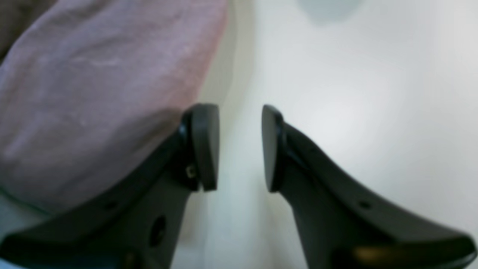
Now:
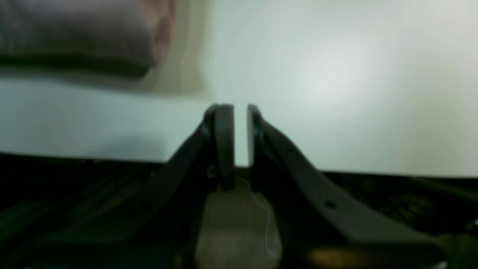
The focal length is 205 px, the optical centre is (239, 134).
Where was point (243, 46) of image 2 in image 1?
[227, 174]
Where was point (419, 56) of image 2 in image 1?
[407, 181]
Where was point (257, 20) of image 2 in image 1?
[243, 148]
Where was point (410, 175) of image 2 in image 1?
out of view
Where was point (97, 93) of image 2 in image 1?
hidden
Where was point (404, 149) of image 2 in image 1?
out of view
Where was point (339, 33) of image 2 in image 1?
hidden
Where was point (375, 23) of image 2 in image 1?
[363, 150]
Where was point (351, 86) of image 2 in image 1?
hidden
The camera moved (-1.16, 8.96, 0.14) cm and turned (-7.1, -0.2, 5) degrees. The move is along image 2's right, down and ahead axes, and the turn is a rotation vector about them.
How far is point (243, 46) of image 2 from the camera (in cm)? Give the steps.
Match in image 1: (227, 174)
Lens distortion: small
Corrected for the turn = (227, 174) rotated by (7.1, 0.2, -5) degrees = (230, 149)
Shift in y = 149 - 46 = 103 px
Pixels from centre = 149 - 134 = 15 px
Depth = (focal length * move down - pixels from centre * move ahead) / shift = (205 * 8.96 - 15 * 0.14) / 103 = (1836.8 - 2.1) / 103 = 1834.7 / 103 = 17.8 cm
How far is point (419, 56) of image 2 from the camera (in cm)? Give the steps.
Match in image 1: (407, 181)
Lens distortion: small
Corrected for the turn = (407, 181) rotated by (7.1, 0.2, -5) degrees = (408, 140)
Shift in y = 140 - 56 = 84 px
Pixels from centre = 140 - 134 = 6 px
Depth = (focal length * move down - pixels from centre * move ahead) / shift = (205 * 8.96 - 6 * 0.14) / 84 = (1836.8 - 0.84) / 84 = 1835.96 / 84 = 21.9 cm
